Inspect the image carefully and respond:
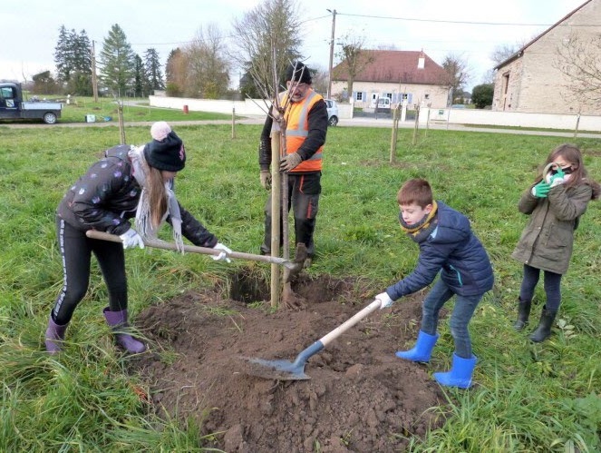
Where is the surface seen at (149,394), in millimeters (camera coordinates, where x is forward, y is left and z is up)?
(2488, 865, -958)

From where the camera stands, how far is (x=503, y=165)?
9.72m

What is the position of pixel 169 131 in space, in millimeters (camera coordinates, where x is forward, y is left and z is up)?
(2326, 697, 508)

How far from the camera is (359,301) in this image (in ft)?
12.4

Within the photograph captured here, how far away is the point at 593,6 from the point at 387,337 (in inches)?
1278

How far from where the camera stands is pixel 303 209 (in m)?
4.01

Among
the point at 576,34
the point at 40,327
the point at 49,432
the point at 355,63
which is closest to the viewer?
the point at 49,432

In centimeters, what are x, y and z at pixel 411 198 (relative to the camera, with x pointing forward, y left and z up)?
(233, -59, 15)

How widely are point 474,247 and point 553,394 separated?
1.01m

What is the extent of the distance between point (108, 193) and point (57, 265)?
1.87 metres

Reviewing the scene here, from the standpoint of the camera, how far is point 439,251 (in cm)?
237

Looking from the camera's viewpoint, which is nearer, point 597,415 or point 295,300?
point 597,415

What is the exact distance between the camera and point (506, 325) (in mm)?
3305

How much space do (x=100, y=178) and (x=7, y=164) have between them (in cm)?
694

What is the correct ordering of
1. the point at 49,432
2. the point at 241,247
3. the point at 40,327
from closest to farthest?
the point at 49,432 < the point at 40,327 < the point at 241,247

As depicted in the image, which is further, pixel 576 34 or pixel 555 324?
pixel 576 34

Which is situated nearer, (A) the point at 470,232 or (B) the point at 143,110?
(A) the point at 470,232

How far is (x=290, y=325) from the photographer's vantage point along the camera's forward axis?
319 centimetres

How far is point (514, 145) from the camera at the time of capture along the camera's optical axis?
1387 cm

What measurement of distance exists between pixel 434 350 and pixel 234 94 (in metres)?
40.9

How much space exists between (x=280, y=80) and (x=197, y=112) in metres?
29.2

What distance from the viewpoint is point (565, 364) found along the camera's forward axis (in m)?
2.90

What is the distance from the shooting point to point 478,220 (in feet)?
19.0
